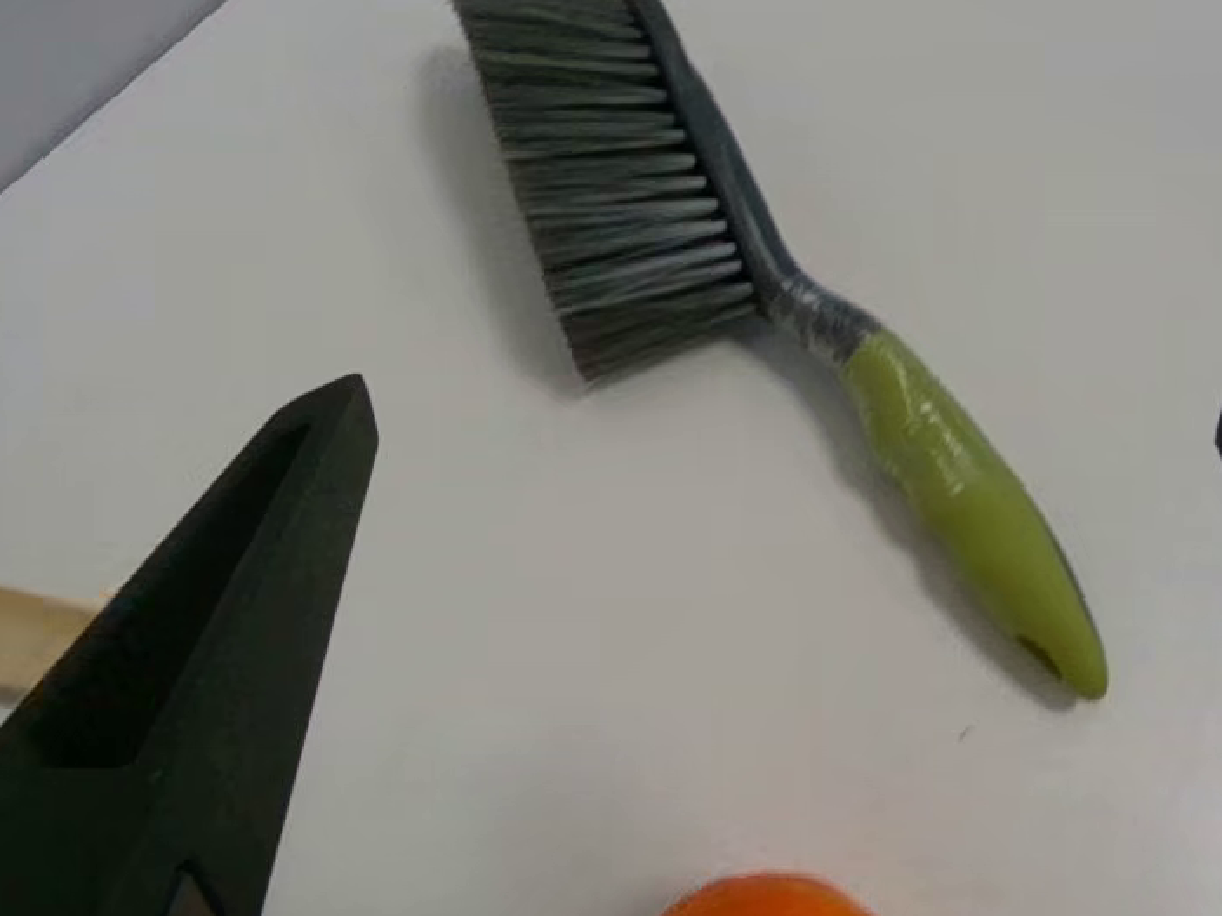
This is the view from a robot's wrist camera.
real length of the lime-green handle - 11.5 cm.
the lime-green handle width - 2.6 cm.
